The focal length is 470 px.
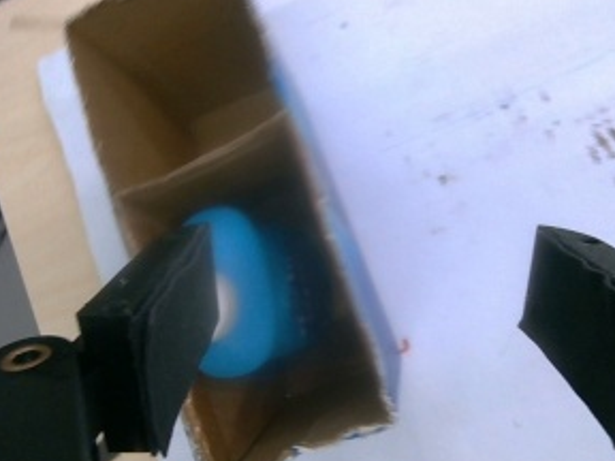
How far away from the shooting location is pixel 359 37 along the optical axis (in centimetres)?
39.1

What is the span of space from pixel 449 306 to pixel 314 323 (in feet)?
0.464

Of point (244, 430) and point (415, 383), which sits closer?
point (244, 430)

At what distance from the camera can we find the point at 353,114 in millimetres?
386

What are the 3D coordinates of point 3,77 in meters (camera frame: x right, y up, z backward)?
(-0.292, 0.147, -0.457)

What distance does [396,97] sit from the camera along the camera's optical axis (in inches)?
14.99

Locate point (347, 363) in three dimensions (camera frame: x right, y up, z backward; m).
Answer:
(0.029, -0.098, -0.339)

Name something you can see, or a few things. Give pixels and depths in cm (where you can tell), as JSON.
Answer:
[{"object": "box", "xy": [359, 301]}, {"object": "blurred bottle", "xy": [248, 291], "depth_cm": 20.9}, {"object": "cardboard divider", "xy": [197, 161]}]

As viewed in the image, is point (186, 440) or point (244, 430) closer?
point (244, 430)

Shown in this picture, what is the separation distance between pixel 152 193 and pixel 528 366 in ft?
0.975

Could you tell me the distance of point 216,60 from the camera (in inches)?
13.08

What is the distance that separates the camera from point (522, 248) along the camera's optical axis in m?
0.354

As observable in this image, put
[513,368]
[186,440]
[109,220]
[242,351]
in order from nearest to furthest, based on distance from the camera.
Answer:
1. [242,351]
2. [513,368]
3. [186,440]
4. [109,220]

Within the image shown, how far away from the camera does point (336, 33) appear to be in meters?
0.394

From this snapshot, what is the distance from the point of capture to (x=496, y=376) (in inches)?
13.77

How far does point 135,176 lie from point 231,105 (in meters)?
0.152

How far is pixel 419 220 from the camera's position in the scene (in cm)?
36.9

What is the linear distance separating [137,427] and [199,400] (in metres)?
0.165
